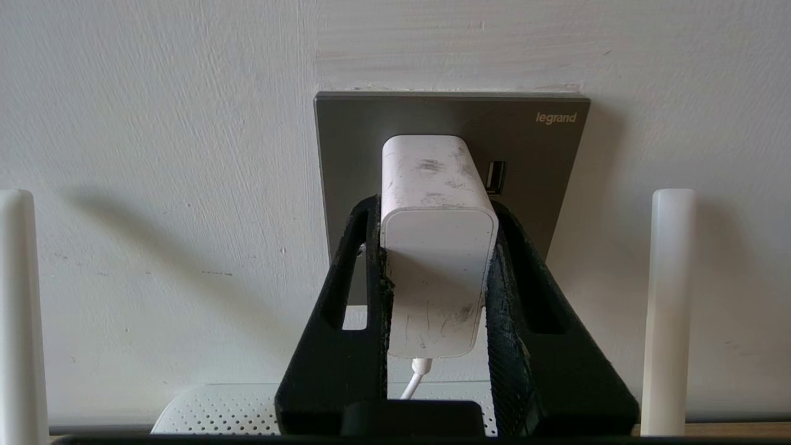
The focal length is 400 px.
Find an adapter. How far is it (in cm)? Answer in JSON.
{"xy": [435, 247], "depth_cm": 10.4}
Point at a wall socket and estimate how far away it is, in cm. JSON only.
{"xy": [537, 149], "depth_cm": 13.8}
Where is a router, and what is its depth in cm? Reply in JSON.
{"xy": [210, 411], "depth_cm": 19.5}
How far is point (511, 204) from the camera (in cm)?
14.9
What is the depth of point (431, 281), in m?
0.11
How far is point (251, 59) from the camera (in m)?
0.12
